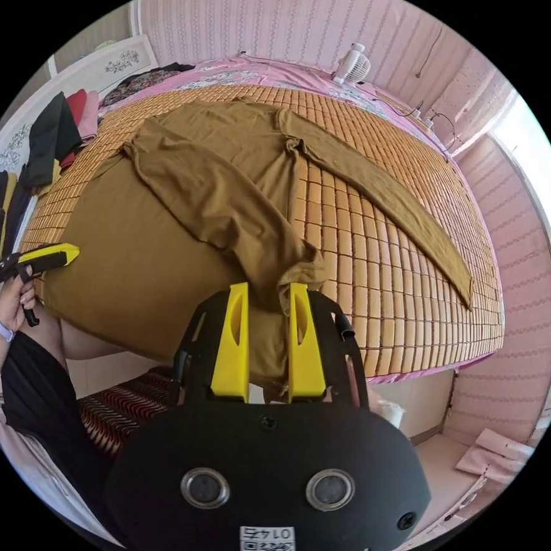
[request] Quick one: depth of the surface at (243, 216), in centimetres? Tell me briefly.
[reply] The surface at (243, 216) has a depth from the camera of 21.9 centimetres.
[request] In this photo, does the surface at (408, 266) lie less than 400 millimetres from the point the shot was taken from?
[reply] Yep.
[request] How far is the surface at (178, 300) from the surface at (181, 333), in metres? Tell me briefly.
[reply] The surface at (178, 300) and the surface at (181, 333) are 0.038 metres apart.
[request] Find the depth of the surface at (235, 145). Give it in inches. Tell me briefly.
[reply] In camera coordinates, the surface at (235, 145) has a depth of 10.7 inches.
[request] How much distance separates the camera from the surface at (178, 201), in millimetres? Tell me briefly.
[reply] Measured from the camera, the surface at (178, 201) is 219 millimetres away.
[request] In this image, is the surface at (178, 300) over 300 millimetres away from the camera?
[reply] Nope.
